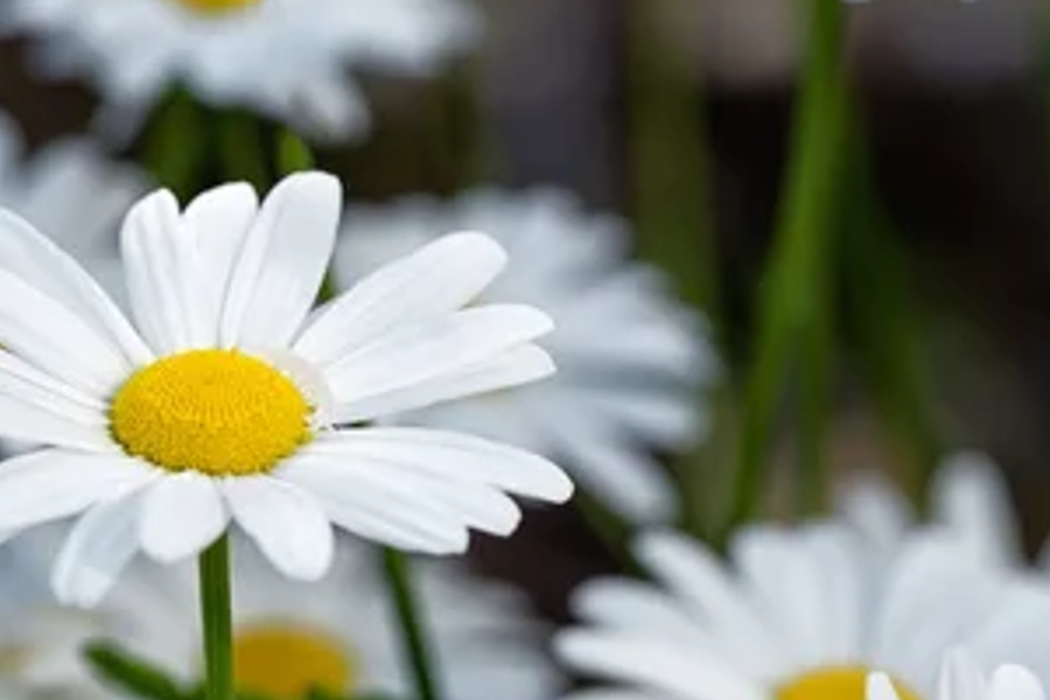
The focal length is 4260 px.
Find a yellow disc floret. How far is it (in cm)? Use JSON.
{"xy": [211, 414], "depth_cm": 30.9}
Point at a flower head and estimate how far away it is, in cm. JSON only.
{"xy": [218, 386], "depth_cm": 31.2}
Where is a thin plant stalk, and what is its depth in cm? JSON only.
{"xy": [796, 250], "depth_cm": 39.5}
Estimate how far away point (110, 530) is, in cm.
29.8
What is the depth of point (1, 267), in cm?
31.9
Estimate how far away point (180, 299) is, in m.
0.323
